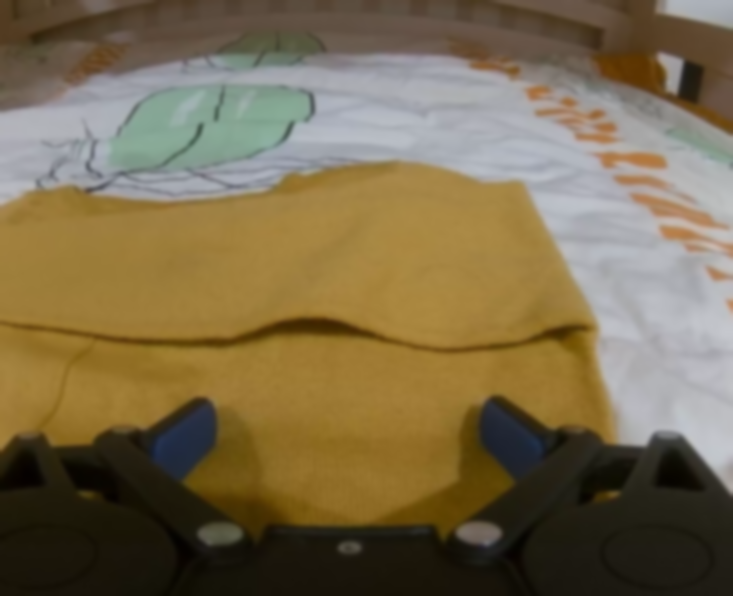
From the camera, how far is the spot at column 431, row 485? 4.3in.
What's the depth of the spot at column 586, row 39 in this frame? 36.9in.
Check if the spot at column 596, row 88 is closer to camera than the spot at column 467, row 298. No.
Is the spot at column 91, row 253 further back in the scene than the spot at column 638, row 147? No.
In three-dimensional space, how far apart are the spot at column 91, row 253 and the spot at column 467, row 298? 7.3in.
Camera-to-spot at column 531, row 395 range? 5.3in.
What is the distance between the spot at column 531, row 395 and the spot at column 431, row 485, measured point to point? 1.9in.
